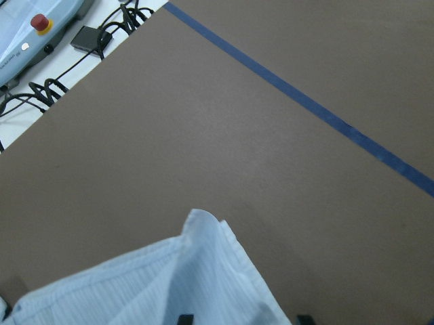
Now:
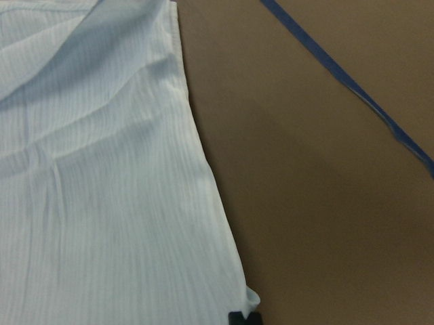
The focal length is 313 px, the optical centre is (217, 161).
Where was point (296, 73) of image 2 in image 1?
out of view
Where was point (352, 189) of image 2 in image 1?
out of view
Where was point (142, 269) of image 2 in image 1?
out of view
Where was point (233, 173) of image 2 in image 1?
out of view
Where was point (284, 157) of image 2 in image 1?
out of view
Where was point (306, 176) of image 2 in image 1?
out of view
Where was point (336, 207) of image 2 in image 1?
out of view
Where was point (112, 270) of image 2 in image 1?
out of view
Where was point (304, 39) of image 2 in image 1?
out of view
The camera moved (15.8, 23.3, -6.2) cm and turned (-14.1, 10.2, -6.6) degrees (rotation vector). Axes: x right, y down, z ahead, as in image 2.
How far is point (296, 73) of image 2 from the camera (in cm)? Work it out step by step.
Same point in image 1: out of view, so can't triangulate
Depth by eye ~ 26.0 cm
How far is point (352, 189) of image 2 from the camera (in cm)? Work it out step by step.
Same point in image 1: out of view, so can't triangulate
Depth by eye ~ 24.0 cm
